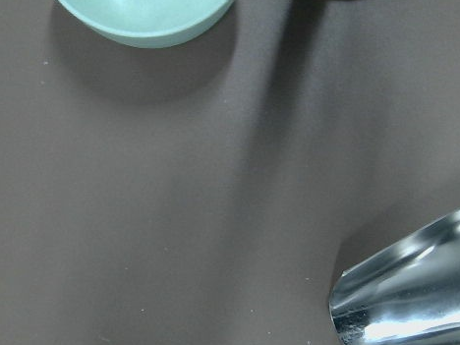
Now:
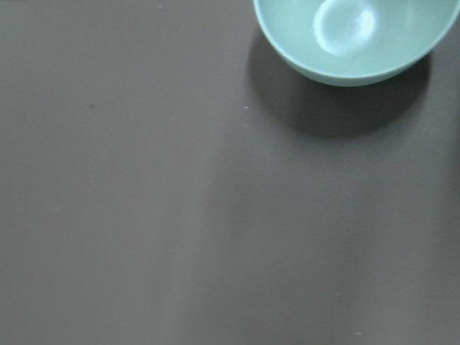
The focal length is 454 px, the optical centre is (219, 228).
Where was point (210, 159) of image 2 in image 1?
[6, 122]
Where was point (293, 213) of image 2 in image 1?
[93, 184]
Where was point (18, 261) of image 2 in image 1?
out of view
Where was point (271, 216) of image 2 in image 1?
[70, 187]
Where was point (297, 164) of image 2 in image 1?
[99, 131]
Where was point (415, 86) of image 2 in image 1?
[221, 54]
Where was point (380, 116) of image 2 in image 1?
[186, 84]
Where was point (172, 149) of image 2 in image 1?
out of view
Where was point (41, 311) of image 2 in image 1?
out of view
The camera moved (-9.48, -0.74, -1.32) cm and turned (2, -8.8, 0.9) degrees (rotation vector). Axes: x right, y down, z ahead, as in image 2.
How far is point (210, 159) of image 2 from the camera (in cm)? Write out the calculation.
Match in image 1: (6, 122)
Lens distortion: small
Without the rotation = (6, 122) rotated by (-2, 8.8, -0.9) degrees = (86, 147)
Disparity in x = 86 − 210 = -124 px
Pixels from centre = 86 − 219 = -133 px
Depth = (focal length × move right − pixels from centre × move ahead) ÷ disparity = (454 × (-9.48) − (-133) × (-1.32)) ÷ (-124) = (-4303.92 − 175.56) ÷ (-124) = -4479.48 ÷ (-124) = 36.1 cm
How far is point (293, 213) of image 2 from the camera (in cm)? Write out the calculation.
Match in image 1: (93, 184)
Lens distortion: small
Without the rotation = (93, 184) rotated by (-2, 8.8, -0.9) degrees = (165, 202)
Disparity in x = 165 − 293 = -128 px
Pixels from centre = 165 − 219 = -54 px
Depth = (focal length × move right − pixels from centre × move ahead) ÷ disparity = (454 × (-9.48) − (-54) × (-1.32)) ÷ (-128) = (-4303.92 − 71.28) ÷ (-128) = -4375.2 ÷ (-128) = 34.2 cm
